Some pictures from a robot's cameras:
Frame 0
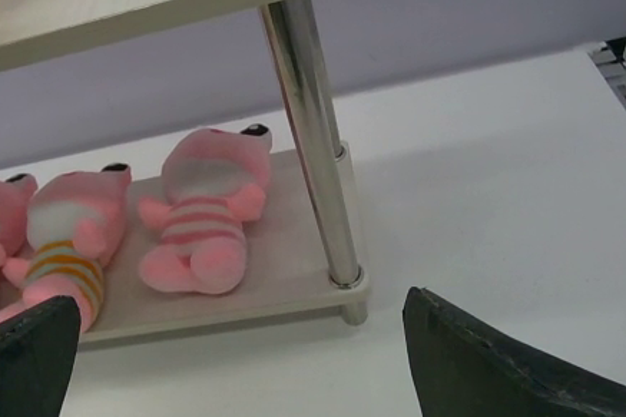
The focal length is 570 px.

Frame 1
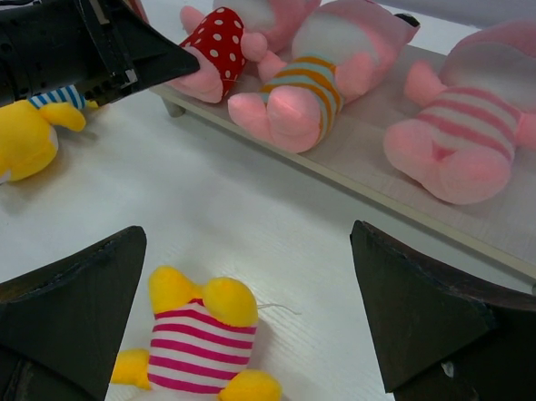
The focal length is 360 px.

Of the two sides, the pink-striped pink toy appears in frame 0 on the left.
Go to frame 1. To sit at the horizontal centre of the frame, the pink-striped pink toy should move left.
